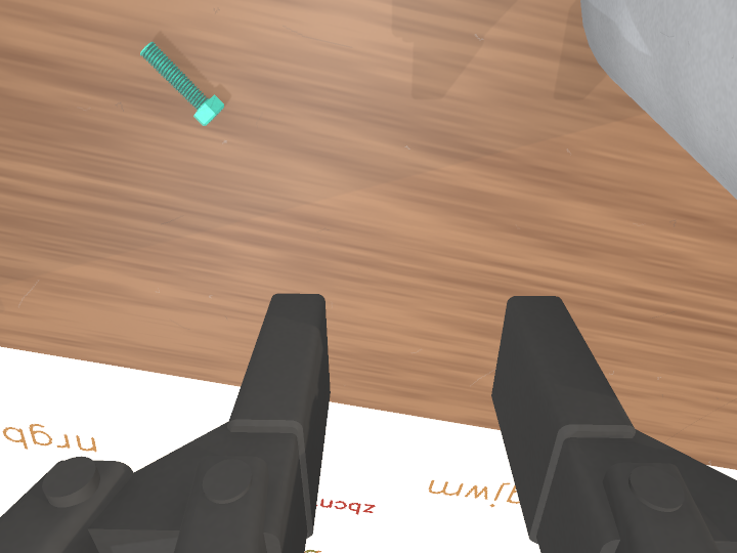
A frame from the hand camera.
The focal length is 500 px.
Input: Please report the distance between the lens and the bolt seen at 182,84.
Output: 13.1 cm.
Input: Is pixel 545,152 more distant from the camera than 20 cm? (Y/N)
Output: N.
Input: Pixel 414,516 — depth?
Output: 23.8 cm.
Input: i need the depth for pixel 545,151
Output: 14.3 cm.
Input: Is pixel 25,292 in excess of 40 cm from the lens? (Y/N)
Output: N.
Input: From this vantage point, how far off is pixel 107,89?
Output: 13.8 cm.
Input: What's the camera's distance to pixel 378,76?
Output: 13.4 cm.
